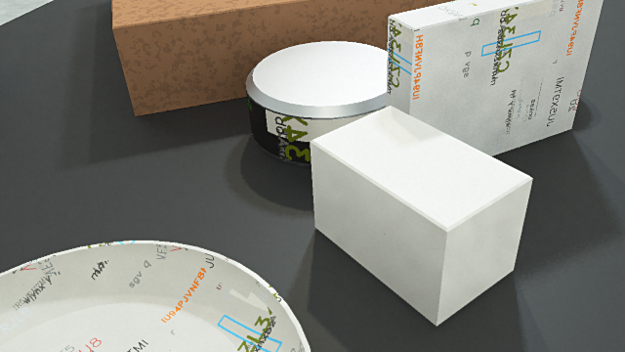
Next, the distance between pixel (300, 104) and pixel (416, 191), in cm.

9 centimeters

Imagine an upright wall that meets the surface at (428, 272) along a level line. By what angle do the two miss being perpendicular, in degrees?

90°

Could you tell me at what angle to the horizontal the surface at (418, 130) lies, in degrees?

0°

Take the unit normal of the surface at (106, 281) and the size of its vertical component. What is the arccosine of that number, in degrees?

27°

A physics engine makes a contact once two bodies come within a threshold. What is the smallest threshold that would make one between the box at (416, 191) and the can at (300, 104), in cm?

2 centimeters

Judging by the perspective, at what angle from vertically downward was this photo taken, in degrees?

55°

